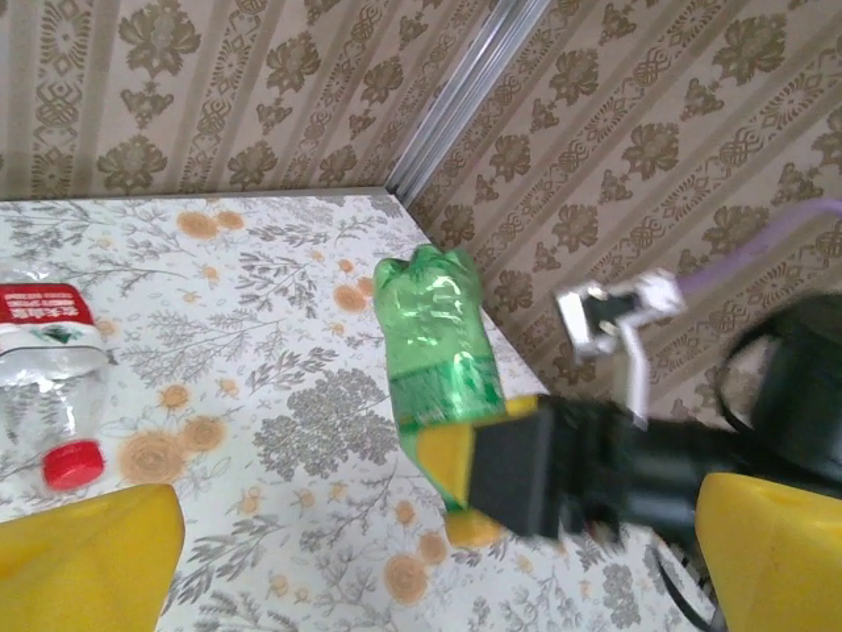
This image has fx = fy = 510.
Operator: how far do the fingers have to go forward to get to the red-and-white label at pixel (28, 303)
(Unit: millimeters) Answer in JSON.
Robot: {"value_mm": 253}
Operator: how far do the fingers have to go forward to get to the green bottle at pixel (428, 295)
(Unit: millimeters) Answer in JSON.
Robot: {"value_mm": 191}
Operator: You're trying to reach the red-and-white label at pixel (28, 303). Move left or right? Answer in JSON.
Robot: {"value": "left"}
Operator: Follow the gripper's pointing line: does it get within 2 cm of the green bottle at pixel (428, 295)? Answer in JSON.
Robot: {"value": false}
